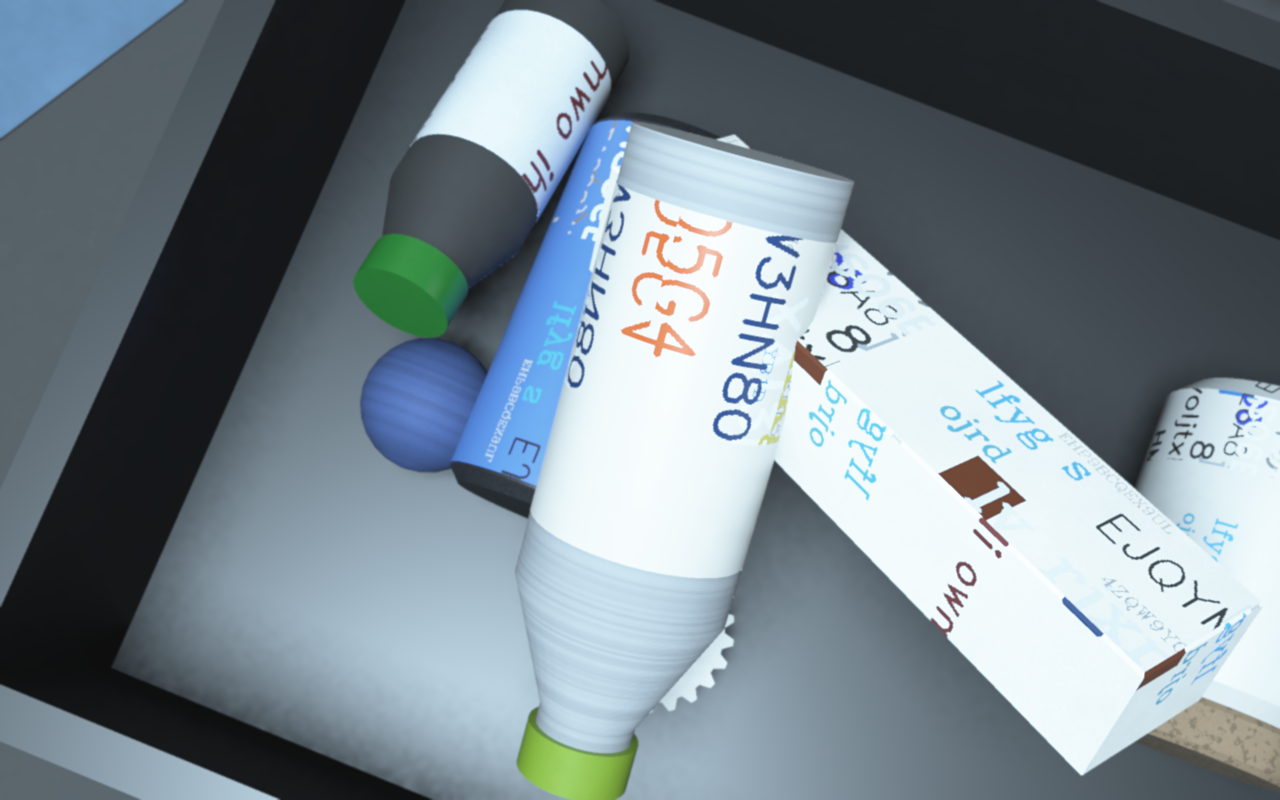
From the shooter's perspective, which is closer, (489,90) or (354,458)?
(489,90)

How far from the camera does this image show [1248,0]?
576 millimetres

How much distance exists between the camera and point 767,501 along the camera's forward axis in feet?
1.790

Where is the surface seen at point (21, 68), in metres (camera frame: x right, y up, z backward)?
(-0.454, 0.243, -1.220)

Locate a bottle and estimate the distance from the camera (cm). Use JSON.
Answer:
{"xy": [490, 157], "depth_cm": 47.6}

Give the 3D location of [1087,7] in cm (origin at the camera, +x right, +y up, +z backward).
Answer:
(12.2, 10.7, -45.5)

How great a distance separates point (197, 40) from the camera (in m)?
0.570

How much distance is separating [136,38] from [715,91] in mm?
199

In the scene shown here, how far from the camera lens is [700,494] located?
1.304ft

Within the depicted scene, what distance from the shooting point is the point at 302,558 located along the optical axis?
541 millimetres

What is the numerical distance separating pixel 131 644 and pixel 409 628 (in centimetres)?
9.0

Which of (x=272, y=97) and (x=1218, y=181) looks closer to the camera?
(x=272, y=97)

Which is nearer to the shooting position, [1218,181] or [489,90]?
[489,90]

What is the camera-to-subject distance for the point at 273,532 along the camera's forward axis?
54.3 cm

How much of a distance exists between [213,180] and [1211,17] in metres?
0.274

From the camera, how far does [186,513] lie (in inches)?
21.39

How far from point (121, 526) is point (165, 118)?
0.153m

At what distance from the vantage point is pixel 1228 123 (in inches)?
19.30
